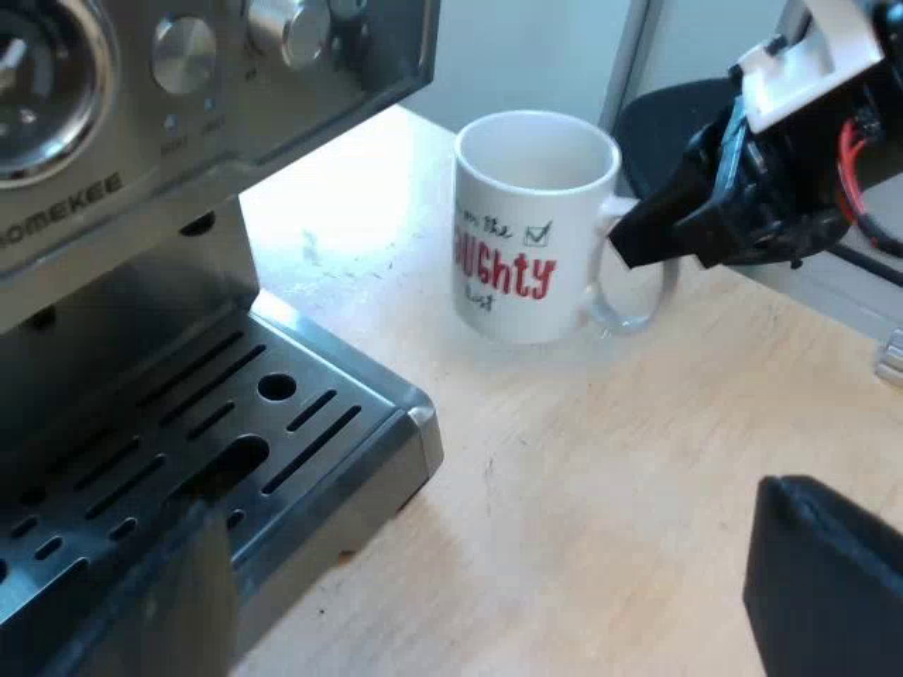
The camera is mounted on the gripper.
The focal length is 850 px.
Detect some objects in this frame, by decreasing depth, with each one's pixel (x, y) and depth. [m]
1. silver espresso machine: [177, 437]; 0.392 m
2. white mug: [536, 205]; 0.392 m

